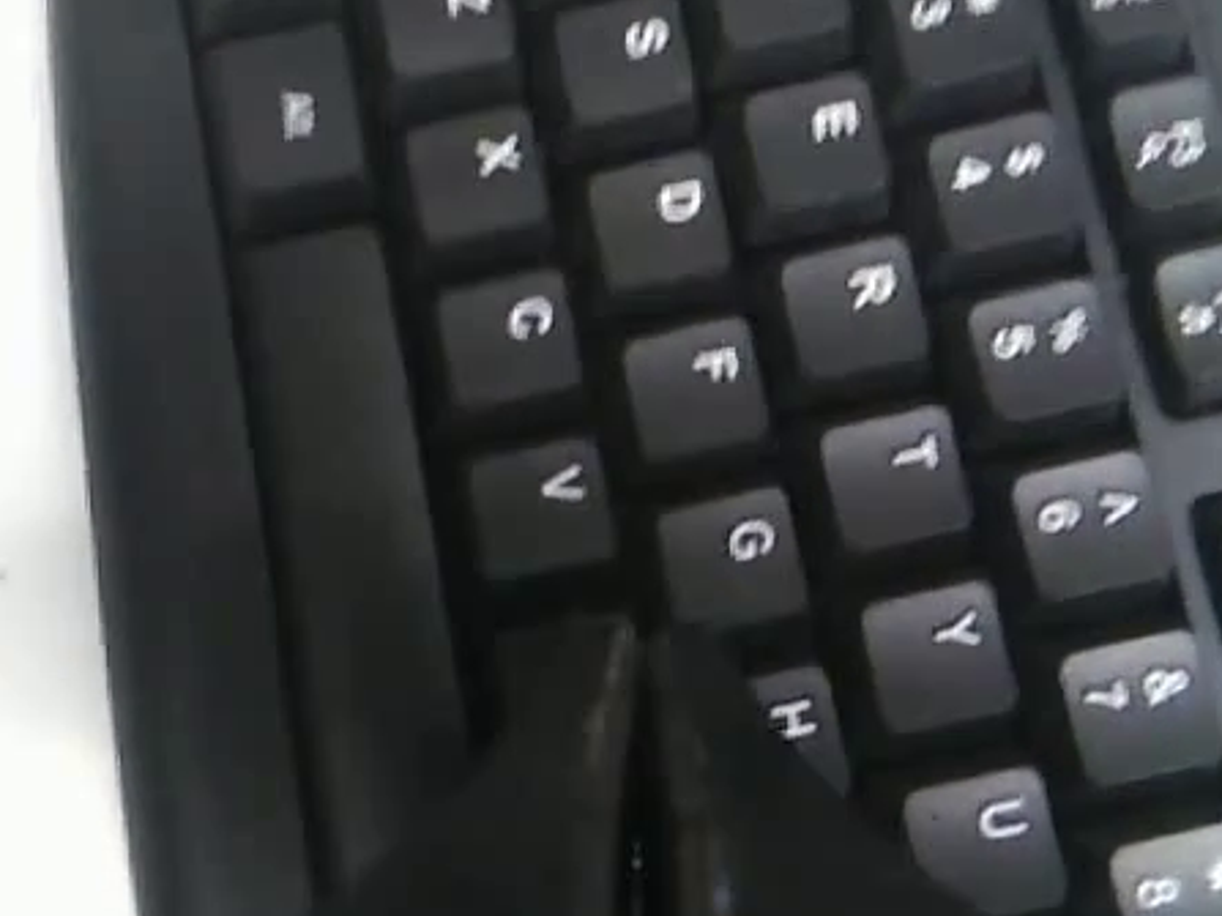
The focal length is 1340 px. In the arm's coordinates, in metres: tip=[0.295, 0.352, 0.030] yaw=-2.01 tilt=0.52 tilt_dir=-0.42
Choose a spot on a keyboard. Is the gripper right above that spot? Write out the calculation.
Keyboard: pixel (843, 307)
Going straight down, the gripper lands at: (636, 771)
Gap right in the image ≈ 0.023 m
Gap up in the image ≈ 0.050 m
Image right, in the arm's axes = (cos(yaw), sin(yaw)) = (cos(-2.01), sin(-2.01)) = (-0.425, -0.905)
Image up, in the arm's axes = (-sin(yaw), cos(yaw)) = (0.905, -0.425)
Move = gap right * image right + gap up * image up = 0.023 * (-0.425, -0.905) + 0.050 * (0.905, -0.425) = (0.035, -0.042) m
New position = tip + move = (0.295, 0.352) + (0.035, -0.042) = (0.330, 0.310) m
Length of the move = sqrt(0.035^2 + (-0.042)^2) = 0.055 m
Lined up (within 0.02 m)? 0.055 >= 0.02, so no
